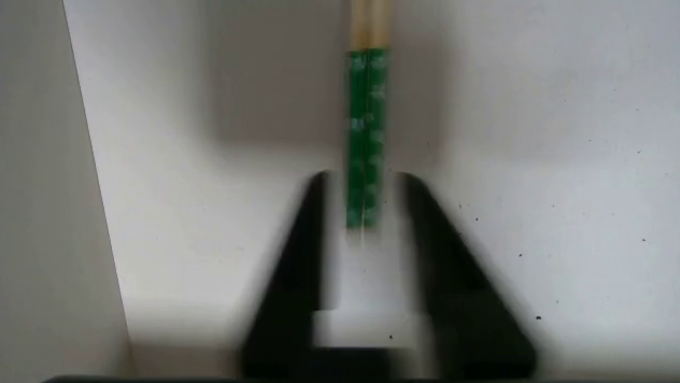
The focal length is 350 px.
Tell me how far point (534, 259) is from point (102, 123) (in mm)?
206

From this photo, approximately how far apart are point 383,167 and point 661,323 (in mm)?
165

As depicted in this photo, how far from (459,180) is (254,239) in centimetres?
10.0

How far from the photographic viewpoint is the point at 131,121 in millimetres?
152

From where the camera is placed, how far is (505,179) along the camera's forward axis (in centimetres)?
15.3

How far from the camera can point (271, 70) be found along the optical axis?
0.464 feet

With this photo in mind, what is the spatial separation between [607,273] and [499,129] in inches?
3.67

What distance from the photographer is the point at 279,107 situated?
147 mm

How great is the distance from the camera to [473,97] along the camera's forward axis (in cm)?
14.0

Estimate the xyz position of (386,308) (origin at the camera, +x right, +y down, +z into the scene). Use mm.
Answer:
(24, 60, 181)

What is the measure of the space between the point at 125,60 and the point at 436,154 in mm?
134

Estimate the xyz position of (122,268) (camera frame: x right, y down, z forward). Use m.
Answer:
(-0.114, 0.040, 0.183)

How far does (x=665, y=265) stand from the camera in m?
0.164

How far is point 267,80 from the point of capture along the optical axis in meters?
0.143

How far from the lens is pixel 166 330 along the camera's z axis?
0.199 m

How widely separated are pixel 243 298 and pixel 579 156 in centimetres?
17.2

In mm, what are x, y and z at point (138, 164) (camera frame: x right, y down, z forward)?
(-92, -13, 160)

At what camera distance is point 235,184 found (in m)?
0.162
